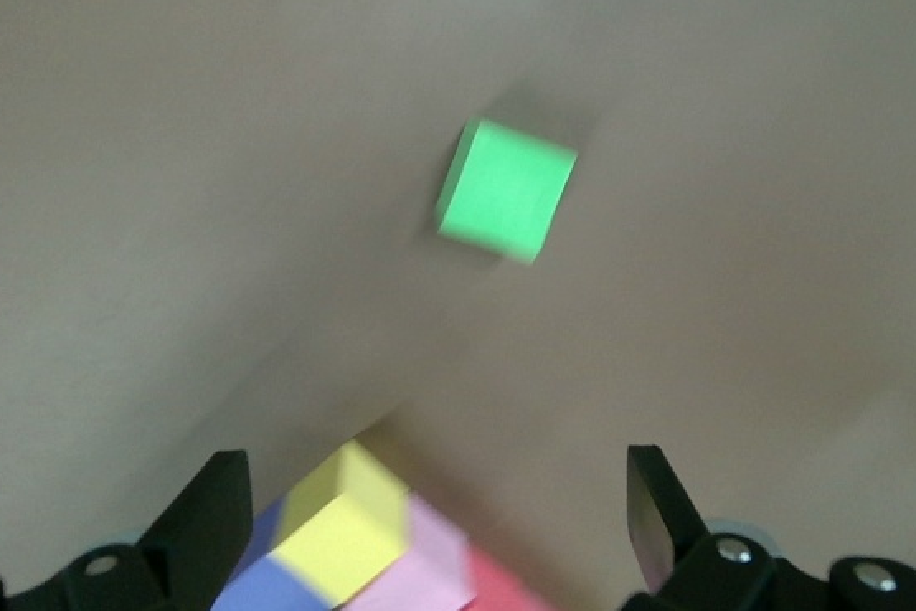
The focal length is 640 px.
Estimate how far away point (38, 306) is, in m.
0.41
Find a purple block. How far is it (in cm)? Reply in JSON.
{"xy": [428, 583], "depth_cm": 42.3}
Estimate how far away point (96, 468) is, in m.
0.44
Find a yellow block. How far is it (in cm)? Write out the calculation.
Pixel: (342, 519)
Edge pixels: (296, 573), (392, 476)
Size in pixels = √((392 - 296)² + (573 - 476)²) = 136 px
True size ≈ 8.7 cm
Distance = focal length · true size / size in pixels = 640 · 8.7 / 136 = 40.9 cm
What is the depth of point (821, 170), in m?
0.45
